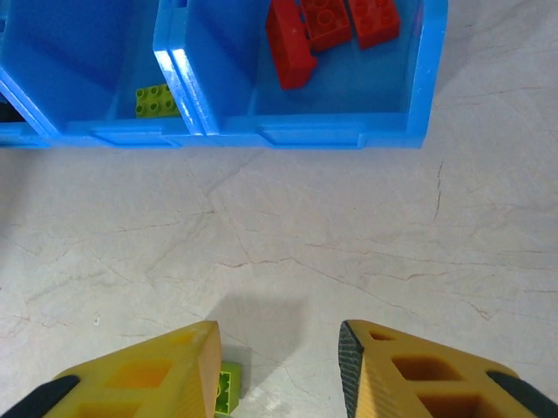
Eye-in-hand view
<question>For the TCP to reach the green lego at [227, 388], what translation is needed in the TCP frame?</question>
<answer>Left by 3.8 cm; down by 16.8 cm; forward by 10.7 cm.</answer>
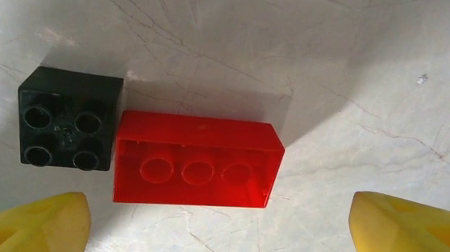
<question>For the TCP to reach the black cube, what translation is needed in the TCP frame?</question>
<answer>Left by 5.3 cm; up by 1.4 cm; forward by 2.8 cm.</answer>
